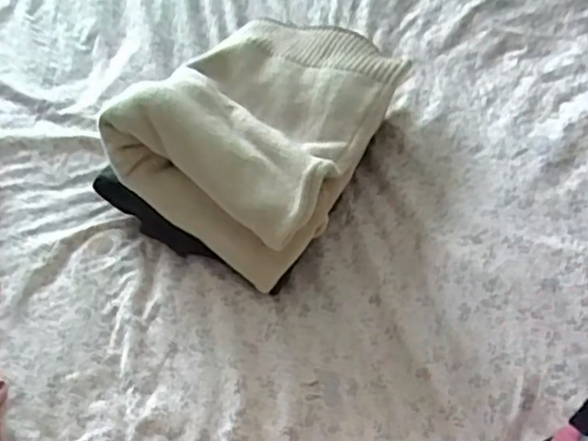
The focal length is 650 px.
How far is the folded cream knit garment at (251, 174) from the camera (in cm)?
69.8
